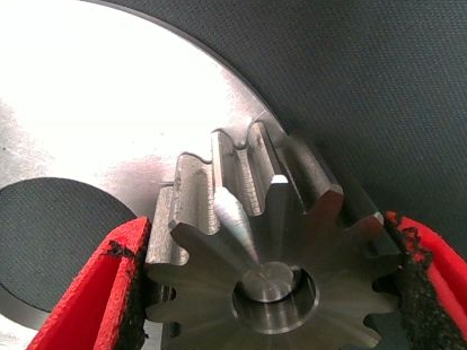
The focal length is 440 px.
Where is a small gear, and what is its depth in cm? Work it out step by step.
Location: (258, 267)
Edges: (148, 256), (396, 256)
Size in the image = 396 - 148 = 248 px
True size ≈ 4.5 cm
Distance = focal length * true size / size in the image = 440 * 4.5 / 248 = 8.0 cm
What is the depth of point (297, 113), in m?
0.110
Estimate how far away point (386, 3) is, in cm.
10.4
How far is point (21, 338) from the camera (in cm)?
11.8
